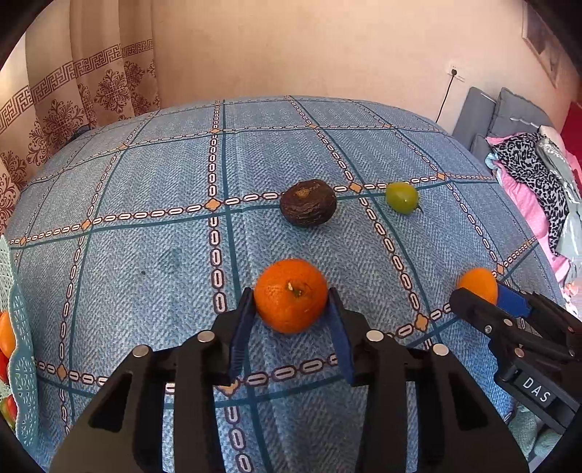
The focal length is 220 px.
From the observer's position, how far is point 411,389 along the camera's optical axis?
96 millimetres

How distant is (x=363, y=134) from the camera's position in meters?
0.265

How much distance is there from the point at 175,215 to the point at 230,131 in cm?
14.1

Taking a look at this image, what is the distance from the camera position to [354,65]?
29.83 inches

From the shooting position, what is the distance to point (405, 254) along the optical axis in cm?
15.6

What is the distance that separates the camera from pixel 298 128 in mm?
257

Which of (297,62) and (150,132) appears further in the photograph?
(297,62)

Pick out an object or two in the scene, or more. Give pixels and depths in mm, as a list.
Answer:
- round orange tangerine (291,295): 101 mm
- blue patterned bedspread (153,262): 133 mm

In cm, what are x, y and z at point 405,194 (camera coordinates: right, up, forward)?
(9.8, 3.7, 16.8)

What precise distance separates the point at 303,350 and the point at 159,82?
1074 millimetres

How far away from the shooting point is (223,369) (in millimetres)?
66

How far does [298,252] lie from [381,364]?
0.320ft

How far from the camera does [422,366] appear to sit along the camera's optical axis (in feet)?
0.208

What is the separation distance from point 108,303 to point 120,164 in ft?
0.539

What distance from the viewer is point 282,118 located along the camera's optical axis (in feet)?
0.921

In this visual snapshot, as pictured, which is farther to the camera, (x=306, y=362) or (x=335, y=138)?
(x=335, y=138)

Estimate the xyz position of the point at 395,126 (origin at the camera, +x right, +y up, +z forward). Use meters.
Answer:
(0.167, 0.176, 0.292)
